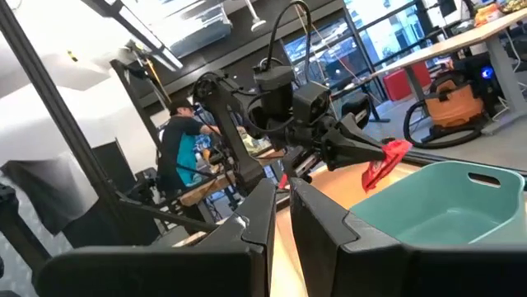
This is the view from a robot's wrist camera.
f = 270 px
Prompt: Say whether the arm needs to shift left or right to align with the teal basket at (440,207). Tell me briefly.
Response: Going by the photo, right.

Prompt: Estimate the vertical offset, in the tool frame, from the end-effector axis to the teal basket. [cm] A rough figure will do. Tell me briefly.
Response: Roughly 18 cm down.

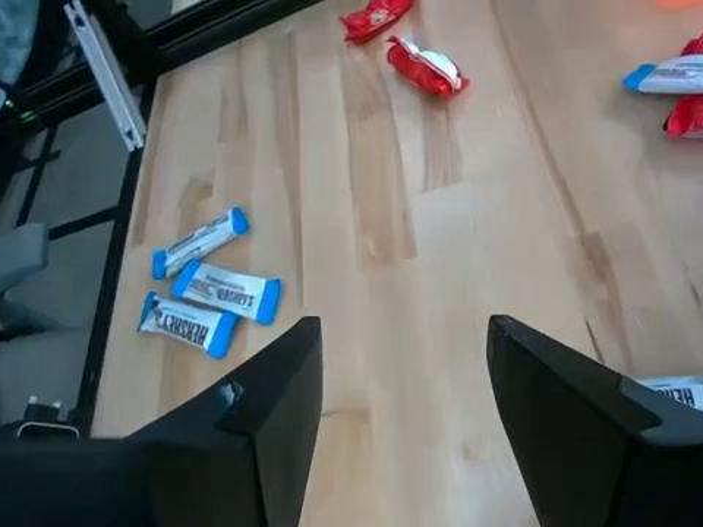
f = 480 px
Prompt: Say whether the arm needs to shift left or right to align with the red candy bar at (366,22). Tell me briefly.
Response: Going by the photo, left.

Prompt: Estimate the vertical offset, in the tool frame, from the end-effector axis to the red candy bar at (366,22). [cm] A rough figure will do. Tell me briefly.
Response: Roughly 11 cm up.

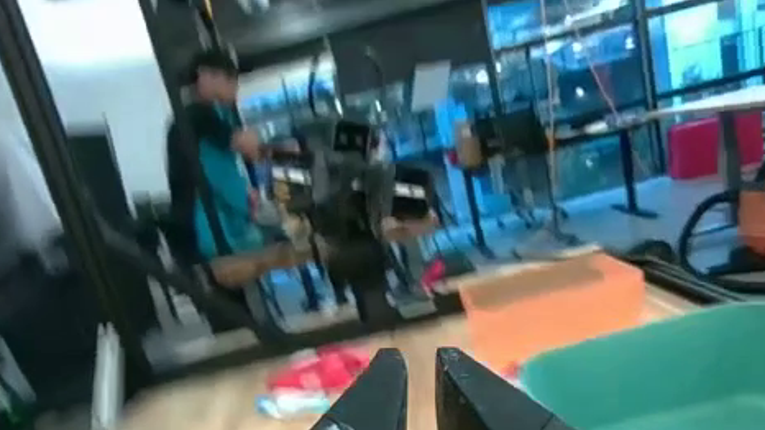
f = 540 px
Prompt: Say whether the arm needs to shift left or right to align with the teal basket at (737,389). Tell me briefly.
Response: Going by the photo, right.

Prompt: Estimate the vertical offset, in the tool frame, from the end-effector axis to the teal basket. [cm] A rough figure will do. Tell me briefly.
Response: Roughly 16 cm down.

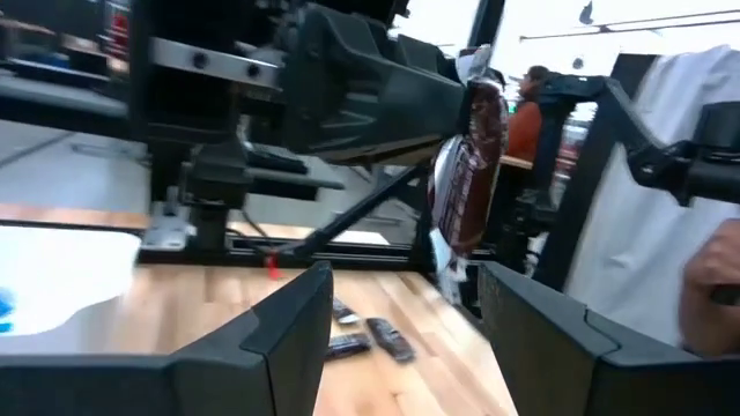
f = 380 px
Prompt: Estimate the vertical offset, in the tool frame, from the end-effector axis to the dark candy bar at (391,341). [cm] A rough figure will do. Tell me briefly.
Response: Roughly 24 cm down.

